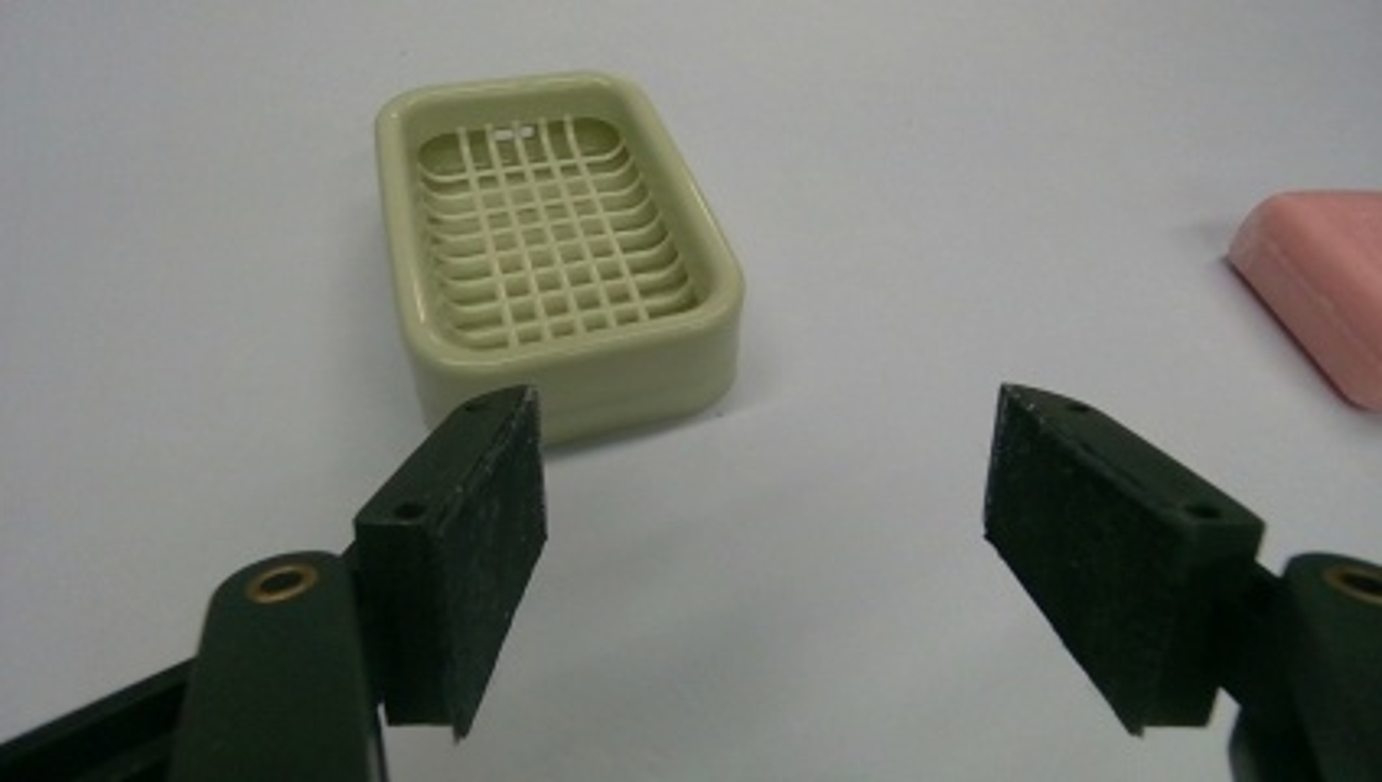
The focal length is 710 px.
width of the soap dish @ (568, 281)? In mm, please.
81 millimetres
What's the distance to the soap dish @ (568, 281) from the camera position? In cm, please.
19.6 centimetres
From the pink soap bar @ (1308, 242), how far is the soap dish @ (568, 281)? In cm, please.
23.0 centimetres
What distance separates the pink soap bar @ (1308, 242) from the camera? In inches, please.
8.6 inches
